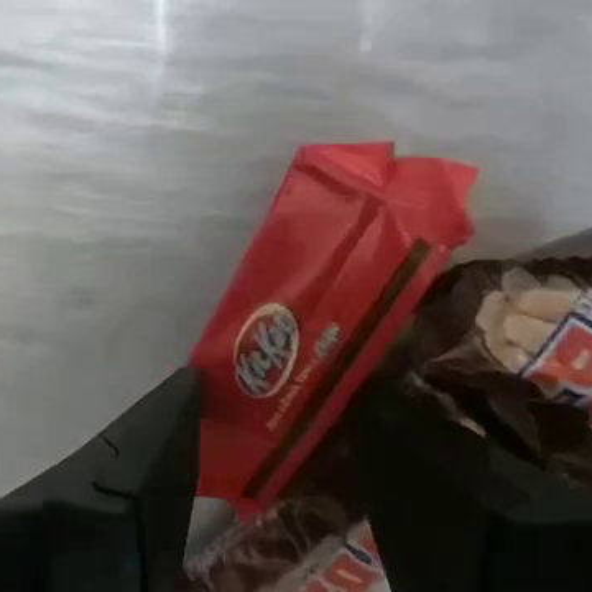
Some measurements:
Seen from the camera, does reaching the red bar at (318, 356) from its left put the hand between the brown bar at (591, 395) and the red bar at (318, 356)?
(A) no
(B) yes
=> (A) no
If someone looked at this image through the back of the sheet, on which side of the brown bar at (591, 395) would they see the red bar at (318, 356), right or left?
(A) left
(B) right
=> (B) right
